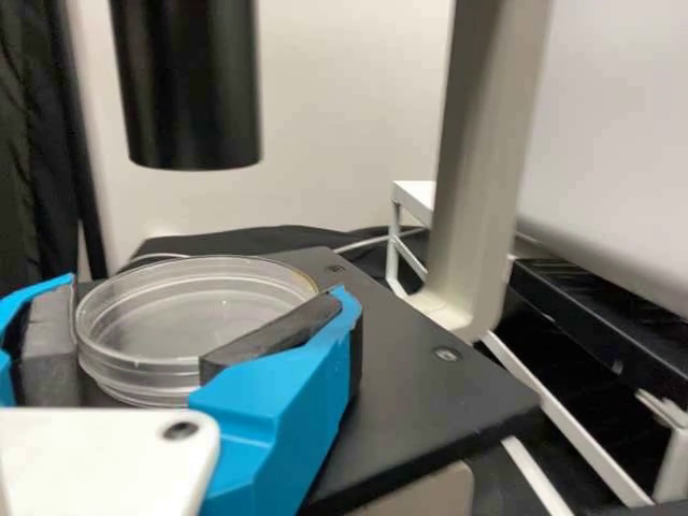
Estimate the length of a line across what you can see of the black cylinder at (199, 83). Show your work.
True size ≈ 3.9 cm
Edge pixels: (121, 87), (257, 81)
Size in pixels = √((257 - 121)² + (87 - 81)²) = 136 px
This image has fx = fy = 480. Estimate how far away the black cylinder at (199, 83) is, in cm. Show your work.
Distance = focal length · true size / size in pixels = 480 · 3.9 / 136 = 13.8 cm
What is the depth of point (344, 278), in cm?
25.6
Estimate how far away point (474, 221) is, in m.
0.22
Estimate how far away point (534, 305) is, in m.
0.33
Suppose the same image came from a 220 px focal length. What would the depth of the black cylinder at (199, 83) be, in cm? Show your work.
Distance = focal length · true size / size in pixels = 220 · 3.9 / 136 = 6.3 cm
